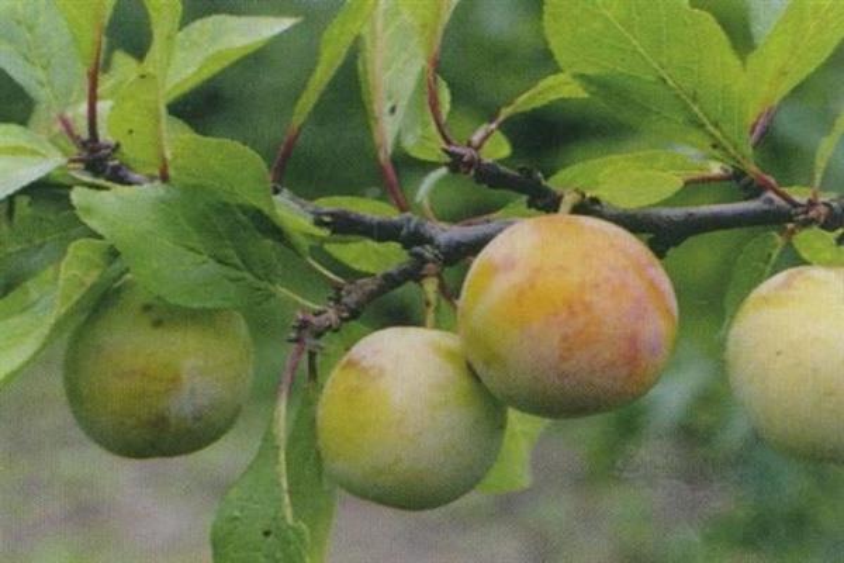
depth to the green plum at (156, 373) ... 489 mm
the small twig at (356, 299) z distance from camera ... 491 mm
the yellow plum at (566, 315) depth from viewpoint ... 448 mm
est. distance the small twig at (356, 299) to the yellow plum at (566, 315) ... 58 mm
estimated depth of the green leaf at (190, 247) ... 476 mm
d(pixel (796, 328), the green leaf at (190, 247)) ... 117 mm
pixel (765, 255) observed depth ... 507 mm
